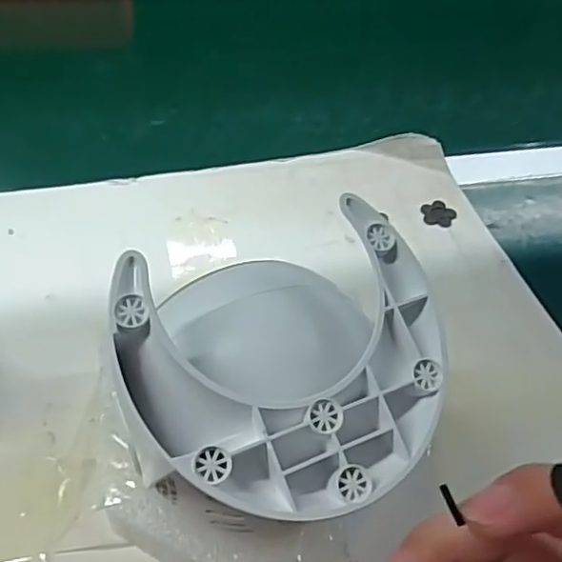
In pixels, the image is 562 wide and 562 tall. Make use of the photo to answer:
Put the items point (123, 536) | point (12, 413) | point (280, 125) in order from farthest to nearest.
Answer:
point (280, 125) > point (12, 413) > point (123, 536)

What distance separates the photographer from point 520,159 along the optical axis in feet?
1.706

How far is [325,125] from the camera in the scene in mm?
533

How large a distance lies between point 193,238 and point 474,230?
0.681 ft

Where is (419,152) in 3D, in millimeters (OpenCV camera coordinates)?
(114, -106, 493)

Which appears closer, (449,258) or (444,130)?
(449,258)

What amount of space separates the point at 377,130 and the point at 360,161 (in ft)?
0.213

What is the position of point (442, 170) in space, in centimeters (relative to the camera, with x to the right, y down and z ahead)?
(13.1, -8.9, 48.4)

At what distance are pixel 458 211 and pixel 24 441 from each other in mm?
335

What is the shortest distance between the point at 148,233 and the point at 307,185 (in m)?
0.129

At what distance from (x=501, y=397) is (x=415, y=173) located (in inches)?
7.82

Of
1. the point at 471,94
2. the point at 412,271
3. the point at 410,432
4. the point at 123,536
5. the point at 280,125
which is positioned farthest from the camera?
the point at 471,94

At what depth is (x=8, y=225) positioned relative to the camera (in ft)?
1.352

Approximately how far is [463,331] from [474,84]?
32.1 cm

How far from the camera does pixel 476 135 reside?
1.782 feet

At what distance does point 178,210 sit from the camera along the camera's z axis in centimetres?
43.7

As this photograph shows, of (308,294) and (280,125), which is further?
(280,125)

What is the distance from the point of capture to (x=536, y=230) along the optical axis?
45.4 centimetres

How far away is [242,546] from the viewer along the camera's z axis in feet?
0.814

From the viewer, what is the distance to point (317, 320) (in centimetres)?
23.0

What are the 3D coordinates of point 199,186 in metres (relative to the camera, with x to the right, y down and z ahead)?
(-0.062, -0.073, 0.458)

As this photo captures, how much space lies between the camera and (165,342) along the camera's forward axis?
0.197 m

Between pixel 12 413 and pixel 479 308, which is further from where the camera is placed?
pixel 479 308
